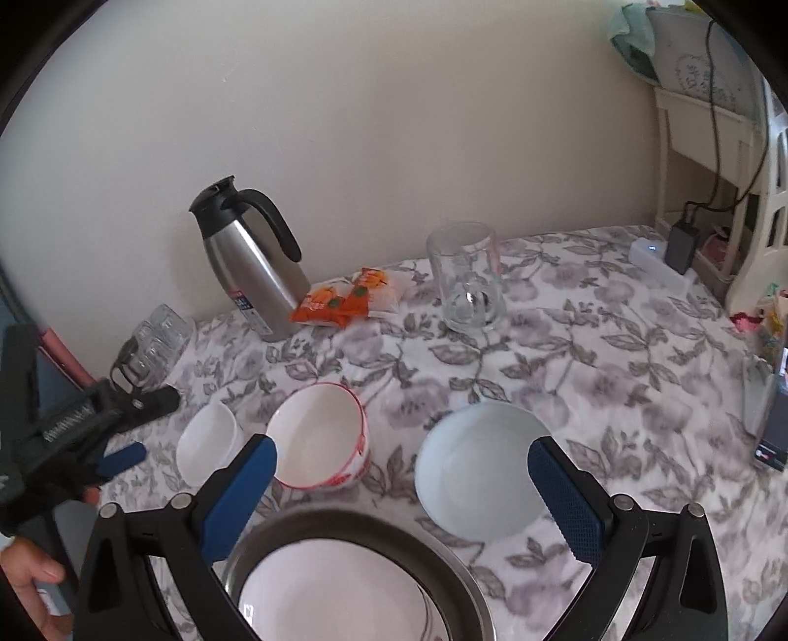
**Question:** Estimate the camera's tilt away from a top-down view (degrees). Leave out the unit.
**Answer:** 49

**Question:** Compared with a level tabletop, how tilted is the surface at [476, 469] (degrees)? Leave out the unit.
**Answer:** 12

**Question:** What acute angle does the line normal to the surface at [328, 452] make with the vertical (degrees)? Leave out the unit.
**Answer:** 0

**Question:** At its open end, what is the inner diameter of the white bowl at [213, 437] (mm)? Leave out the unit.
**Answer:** 103

